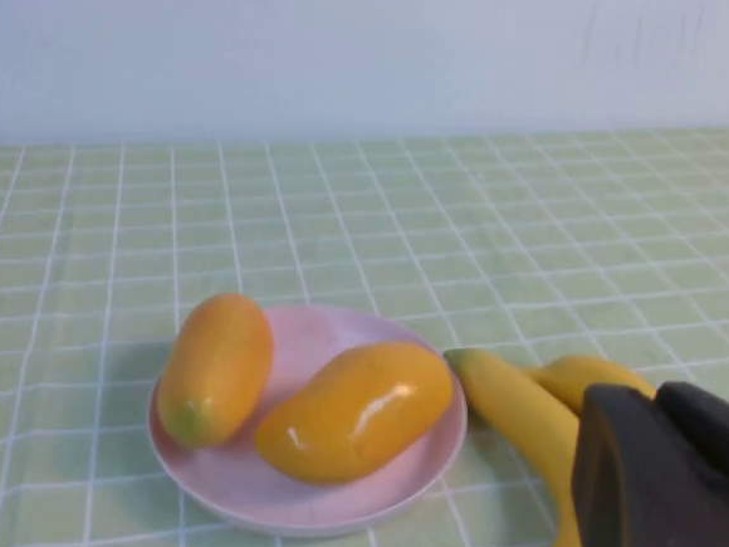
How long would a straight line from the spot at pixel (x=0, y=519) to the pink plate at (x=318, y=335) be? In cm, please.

~22 cm

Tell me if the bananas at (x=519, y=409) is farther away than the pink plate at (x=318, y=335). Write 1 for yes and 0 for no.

0

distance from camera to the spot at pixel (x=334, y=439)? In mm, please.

~381 mm

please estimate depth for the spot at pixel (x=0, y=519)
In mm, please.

~395 mm

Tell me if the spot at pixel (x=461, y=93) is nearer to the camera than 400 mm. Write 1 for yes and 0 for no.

0

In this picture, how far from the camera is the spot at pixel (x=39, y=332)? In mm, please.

~525 mm

